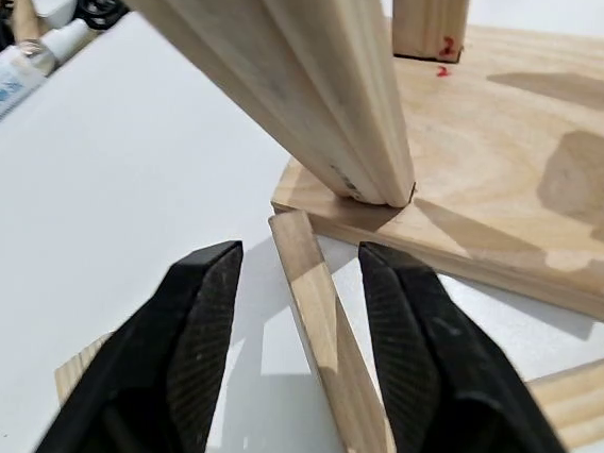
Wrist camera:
How far back from the lens is the fitted leg @ (303, 73)? Measure in m. A rough figure will do. Leave out the unit. -> 0.06
Looking from the camera, how much further away is the spot at pixel (295, 325) than the loose leg @ (324, 338)? Measure in m. A rough figure will do. Leave out the unit. -> 0.03
Tell me if the spot at pixel (154, 311) is farther away than the spot at pixel (251, 376). Return a boolean. -> False
